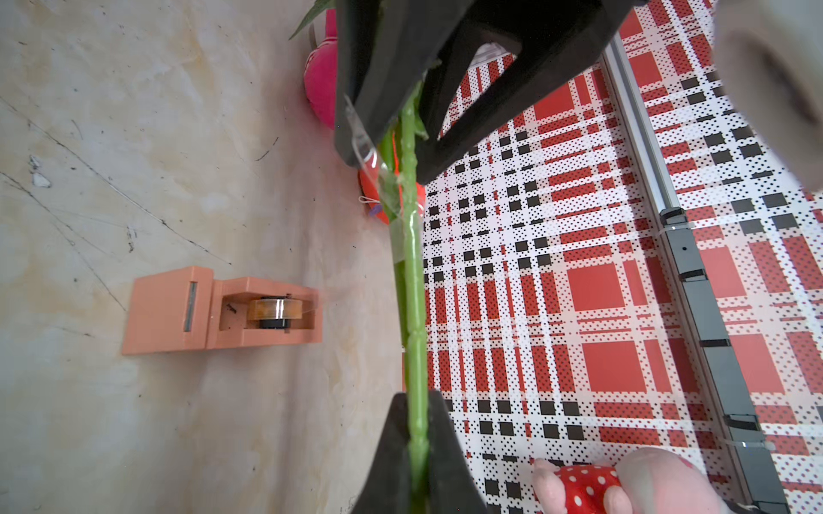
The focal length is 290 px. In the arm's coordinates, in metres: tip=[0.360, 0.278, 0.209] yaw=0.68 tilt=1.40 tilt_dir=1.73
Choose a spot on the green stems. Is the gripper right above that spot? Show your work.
Green stems: at (414, 312)
Going straight down, the gripper lands at: (64, 423)
Gap right in the image ≈ -0.031 m, after correcting for the viewing angle (in raw pixels, the point is right of the landing spot)
Gap up in the image ≈ 0.022 m
Image right, in the arm's axes = (cos(yaw), sin(yaw)) = (cos(0.68), sin(0.68)) = (0.778, 0.629)
Image up, in the arm's axes = (-sin(yaw), cos(yaw)) = (-0.629, 0.778)
Move = gap right · image right + gap up · image up = -0.031 · (0.778, 0.629) + 0.022 · (-0.629, 0.778) = (-0.038, -0.002) m
Goal = tip + move = (0.360, 0.278) + (-0.038, -0.002) = (0.322, 0.276) m
Distance to move = √((-0.038)² + (-0.002)²) = 0.038 m
Lined up (within 0.02 m)? 0.038 ≥ 0.02, so no
